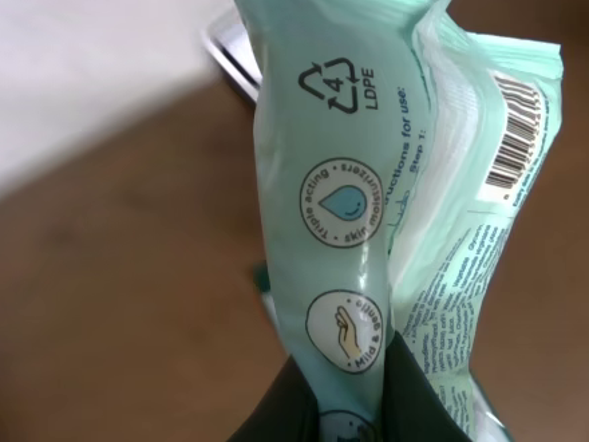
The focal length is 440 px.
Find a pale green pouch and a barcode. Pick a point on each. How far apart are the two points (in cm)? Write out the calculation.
Pale green pouch: at (408, 119), depth ≈ 7.9 cm
Barcode: at (518, 146), depth ≈ 10.1 cm
Offset in the image plane ≈ 2.9 cm
Depth offset = 10.1 - 7.9 = 2.2 cm
Distance = √(offset in the image plane² + depth offset²) = √(2.9² + 2.2²) = 3.6 cm
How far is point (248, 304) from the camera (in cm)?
42.5
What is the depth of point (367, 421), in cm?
7.1
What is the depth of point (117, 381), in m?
0.41
